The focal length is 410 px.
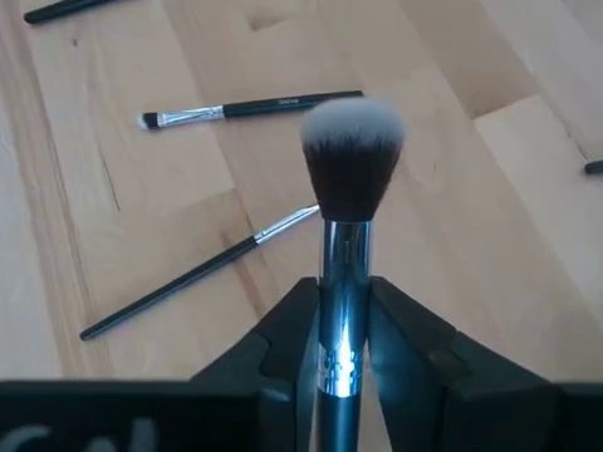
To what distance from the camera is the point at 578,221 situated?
211 mm

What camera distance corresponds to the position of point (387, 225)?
8.70 inches

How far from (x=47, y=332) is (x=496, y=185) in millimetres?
259

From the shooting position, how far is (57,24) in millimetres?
278

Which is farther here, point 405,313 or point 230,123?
point 230,123

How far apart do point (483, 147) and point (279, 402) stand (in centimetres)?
22.2

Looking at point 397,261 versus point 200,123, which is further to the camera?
point 200,123

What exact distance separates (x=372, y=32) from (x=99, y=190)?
194 mm

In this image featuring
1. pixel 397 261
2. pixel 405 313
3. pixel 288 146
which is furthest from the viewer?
pixel 288 146

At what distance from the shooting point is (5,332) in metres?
0.225

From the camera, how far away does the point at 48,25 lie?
27.9 cm

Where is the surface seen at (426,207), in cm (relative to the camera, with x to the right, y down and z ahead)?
(6.8, -1.0, 22.1)

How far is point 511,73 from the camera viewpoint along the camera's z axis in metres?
0.238

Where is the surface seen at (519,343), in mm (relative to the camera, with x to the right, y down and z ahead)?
(108, 58, 198)

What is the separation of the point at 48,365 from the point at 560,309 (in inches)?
10.55

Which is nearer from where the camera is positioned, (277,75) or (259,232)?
(259,232)

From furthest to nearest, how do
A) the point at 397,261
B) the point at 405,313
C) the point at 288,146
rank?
the point at 288,146 > the point at 397,261 > the point at 405,313

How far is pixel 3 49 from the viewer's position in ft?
0.908

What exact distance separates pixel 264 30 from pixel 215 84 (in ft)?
0.160

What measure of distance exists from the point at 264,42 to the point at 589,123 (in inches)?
7.83

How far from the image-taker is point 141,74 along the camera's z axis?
0.860 feet

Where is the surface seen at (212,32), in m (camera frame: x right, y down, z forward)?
(-0.058, -0.127, 0.266)

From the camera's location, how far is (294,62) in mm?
254
